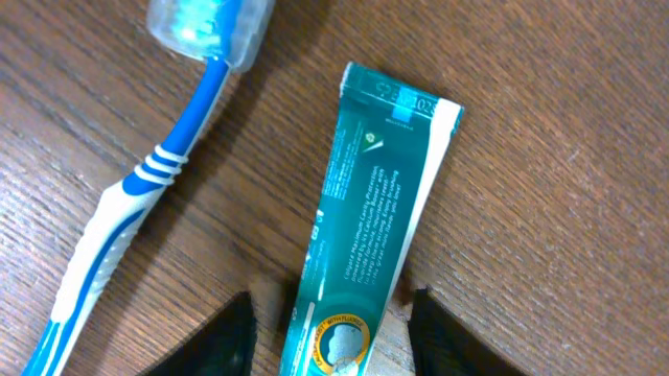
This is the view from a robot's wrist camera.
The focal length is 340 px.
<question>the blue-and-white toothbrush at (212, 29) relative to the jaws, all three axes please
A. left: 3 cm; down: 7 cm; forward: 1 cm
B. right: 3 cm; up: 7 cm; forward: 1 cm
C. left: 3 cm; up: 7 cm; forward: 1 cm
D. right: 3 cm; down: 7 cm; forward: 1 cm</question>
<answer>C. left: 3 cm; up: 7 cm; forward: 1 cm</answer>
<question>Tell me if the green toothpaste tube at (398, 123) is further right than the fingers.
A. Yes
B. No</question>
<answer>A. Yes</answer>
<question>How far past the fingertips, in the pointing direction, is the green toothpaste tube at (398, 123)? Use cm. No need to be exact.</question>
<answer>2 cm</answer>
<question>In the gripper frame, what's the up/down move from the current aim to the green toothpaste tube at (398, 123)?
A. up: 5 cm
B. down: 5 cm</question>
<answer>A. up: 5 cm</answer>
